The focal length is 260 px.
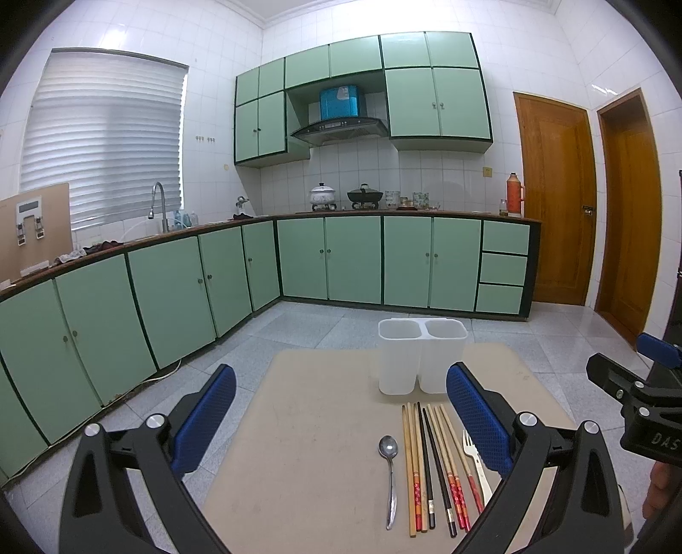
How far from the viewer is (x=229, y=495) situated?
238 millimetres

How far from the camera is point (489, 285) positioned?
5.533 feet

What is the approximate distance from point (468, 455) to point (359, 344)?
1.313 m

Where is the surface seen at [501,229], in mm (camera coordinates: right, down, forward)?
(1120, -419, 1533)

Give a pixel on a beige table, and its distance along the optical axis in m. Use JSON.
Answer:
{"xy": [306, 447], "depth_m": 0.333}

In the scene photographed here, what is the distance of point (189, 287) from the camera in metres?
1.366

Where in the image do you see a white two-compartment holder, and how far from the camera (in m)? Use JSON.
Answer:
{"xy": [421, 356], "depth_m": 0.410}

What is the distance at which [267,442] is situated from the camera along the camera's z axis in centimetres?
33.9

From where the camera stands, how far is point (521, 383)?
40.9 centimetres

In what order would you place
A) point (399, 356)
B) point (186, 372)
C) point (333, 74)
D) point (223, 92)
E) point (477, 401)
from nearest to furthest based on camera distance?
1. point (477, 401)
2. point (399, 356)
3. point (186, 372)
4. point (333, 74)
5. point (223, 92)

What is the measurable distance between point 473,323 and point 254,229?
1.811 metres

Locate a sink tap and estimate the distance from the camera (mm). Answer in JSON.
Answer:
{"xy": [164, 218], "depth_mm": 1521}

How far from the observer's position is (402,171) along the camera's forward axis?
2144mm

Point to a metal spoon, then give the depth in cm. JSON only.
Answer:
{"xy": [391, 474], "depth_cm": 27.8}

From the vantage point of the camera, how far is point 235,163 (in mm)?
2244

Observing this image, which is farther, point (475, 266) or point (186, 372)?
point (475, 266)

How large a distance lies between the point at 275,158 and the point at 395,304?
1754 millimetres

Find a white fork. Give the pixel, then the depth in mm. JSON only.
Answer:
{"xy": [475, 462], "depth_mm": 270}

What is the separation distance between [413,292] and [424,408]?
159.7 cm

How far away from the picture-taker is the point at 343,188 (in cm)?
238.6

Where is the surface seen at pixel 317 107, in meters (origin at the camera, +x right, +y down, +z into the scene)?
(-0.234, -1.848, 2.172)

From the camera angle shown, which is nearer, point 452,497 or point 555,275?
point 452,497
